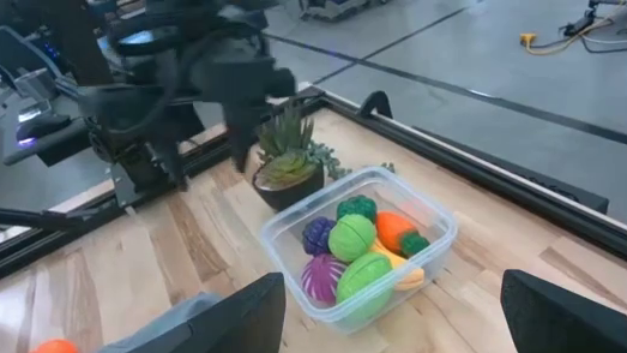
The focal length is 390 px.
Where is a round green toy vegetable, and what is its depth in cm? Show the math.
Position in the image: (360, 204)
Endpoints: (338, 206), (375, 209)
Size in the image = √((375 − 338)² + (209 − 206)²) = 37 px
True size ≈ 4.4 cm
Depth = focal length × true size ÷ size in the image = 390 × 4.4 ÷ 37 = 46.4 cm
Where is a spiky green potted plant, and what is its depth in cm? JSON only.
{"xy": [288, 179], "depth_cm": 50.9}
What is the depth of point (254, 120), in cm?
38.4
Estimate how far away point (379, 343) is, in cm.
37.5
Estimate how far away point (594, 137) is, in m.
1.917
